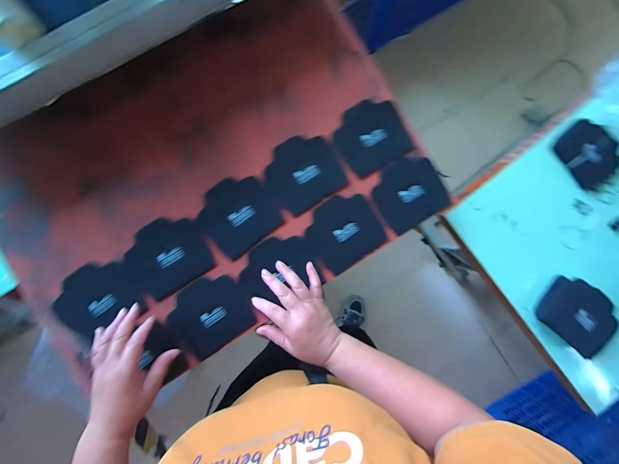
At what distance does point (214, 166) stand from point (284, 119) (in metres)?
0.148

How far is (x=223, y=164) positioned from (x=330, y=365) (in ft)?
1.210

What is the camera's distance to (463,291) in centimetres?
136.9

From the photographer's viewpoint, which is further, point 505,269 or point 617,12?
point 617,12

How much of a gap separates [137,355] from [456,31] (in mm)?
1694

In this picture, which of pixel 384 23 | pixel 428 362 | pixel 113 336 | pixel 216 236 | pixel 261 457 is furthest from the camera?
pixel 428 362

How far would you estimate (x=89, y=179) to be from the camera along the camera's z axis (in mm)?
482

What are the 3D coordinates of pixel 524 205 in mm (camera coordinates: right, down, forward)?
(458, -57, 596)

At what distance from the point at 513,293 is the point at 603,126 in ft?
1.309

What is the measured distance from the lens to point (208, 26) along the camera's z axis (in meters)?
0.533

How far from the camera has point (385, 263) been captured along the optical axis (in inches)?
56.52

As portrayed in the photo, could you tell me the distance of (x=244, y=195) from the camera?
1.611 feet

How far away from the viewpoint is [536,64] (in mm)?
1390

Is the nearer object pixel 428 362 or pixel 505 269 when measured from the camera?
pixel 505 269

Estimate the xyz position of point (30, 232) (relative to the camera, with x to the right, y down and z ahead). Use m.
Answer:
(-0.486, 0.000, 0.488)

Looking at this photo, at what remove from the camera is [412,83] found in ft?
4.653

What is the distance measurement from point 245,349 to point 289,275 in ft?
3.853

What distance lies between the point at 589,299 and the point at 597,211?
0.627ft

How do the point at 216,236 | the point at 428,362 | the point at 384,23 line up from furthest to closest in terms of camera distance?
the point at 428,362
the point at 384,23
the point at 216,236

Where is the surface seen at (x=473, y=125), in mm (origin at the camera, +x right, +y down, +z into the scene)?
(871, -564, 1488)

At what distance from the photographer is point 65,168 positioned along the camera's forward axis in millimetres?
493

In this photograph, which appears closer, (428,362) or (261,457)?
(261,457)

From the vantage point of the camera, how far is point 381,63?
1371mm
